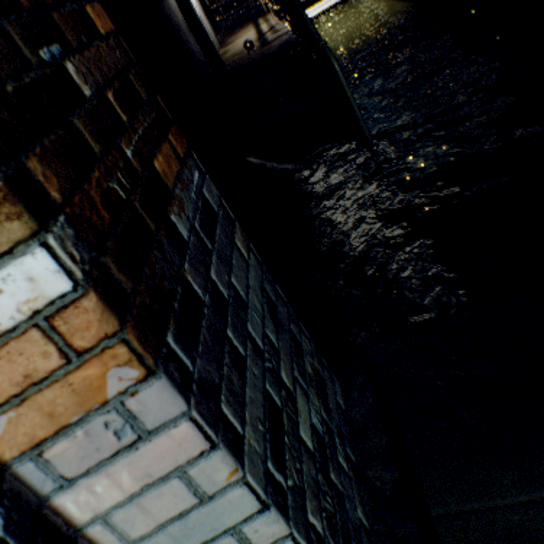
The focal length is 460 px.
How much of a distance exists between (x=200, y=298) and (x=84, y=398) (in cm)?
35

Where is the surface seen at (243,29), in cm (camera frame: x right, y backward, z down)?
(-73, -1106, -605)

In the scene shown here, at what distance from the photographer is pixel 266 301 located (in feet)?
4.75

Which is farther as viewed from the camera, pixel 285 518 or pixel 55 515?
pixel 285 518

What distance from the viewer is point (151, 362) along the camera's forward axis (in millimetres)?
711

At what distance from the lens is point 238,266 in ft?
4.33

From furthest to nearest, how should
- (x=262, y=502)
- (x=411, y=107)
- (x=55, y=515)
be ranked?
(x=411, y=107), (x=262, y=502), (x=55, y=515)

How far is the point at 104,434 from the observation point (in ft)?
2.42

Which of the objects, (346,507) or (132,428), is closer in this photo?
(132,428)

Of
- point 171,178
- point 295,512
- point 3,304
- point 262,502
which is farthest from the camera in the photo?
point 171,178

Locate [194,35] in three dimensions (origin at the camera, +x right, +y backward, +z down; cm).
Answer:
(-129, -723, -392)

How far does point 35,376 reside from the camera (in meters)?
0.66

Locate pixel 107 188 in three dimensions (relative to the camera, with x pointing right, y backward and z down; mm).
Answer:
(-299, -792, -151)

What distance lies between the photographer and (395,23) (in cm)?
813

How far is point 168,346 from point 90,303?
0.19 m

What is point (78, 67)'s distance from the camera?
86 centimetres

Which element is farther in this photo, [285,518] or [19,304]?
[285,518]

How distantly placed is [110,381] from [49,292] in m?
0.17

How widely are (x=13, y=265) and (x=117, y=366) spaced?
0.72 ft

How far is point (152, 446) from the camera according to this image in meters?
0.77

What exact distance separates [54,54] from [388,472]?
1.49m

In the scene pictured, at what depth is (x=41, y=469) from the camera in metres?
0.73

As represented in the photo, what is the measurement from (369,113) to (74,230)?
5387mm
